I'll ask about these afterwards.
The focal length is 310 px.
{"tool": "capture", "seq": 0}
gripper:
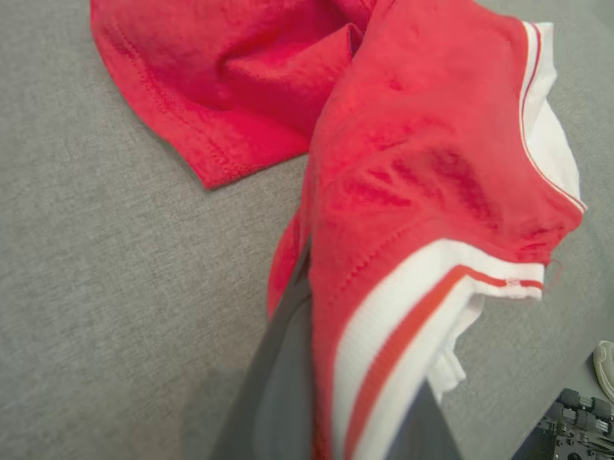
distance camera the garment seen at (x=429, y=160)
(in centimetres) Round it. around 10 cm
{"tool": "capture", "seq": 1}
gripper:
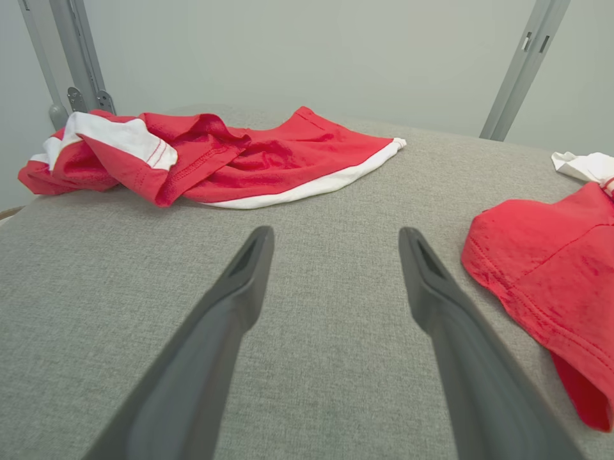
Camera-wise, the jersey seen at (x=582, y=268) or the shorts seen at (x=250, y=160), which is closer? the jersey
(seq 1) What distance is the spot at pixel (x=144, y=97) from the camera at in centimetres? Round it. around 82 cm
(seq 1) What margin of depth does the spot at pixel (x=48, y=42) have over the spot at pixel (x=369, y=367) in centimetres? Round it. around 46 cm
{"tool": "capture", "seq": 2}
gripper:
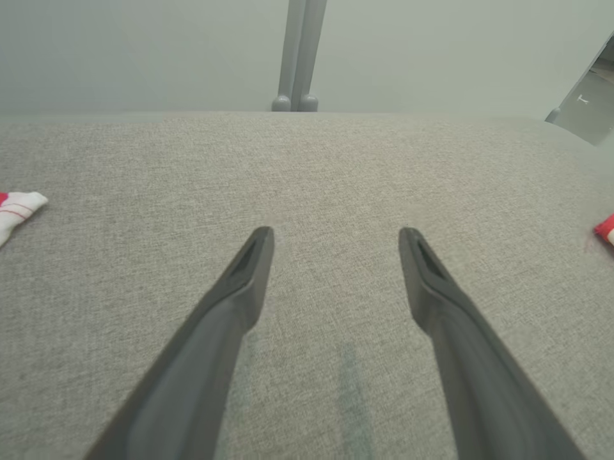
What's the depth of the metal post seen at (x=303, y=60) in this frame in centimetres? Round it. around 60 cm
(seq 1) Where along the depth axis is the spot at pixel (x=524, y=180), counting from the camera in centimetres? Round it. around 34 cm
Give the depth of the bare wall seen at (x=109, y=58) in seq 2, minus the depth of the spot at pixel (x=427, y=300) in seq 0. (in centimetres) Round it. 41 cm
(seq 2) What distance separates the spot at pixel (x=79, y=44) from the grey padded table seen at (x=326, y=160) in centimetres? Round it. around 46 cm
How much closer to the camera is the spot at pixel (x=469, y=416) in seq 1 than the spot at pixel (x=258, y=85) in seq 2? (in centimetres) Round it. 54 cm
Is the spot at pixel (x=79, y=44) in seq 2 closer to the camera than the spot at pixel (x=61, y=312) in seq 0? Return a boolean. false
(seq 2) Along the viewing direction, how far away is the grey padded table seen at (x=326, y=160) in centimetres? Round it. around 26 cm
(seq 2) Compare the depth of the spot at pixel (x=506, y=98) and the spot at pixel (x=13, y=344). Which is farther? the spot at pixel (x=506, y=98)
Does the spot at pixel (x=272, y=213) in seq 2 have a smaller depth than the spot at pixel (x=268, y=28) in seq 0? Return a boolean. false
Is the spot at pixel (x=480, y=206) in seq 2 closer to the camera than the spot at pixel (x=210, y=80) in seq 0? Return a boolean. false
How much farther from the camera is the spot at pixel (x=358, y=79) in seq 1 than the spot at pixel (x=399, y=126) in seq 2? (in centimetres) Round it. 36 cm
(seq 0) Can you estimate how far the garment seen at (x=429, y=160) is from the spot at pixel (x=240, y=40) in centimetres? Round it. around 11 cm
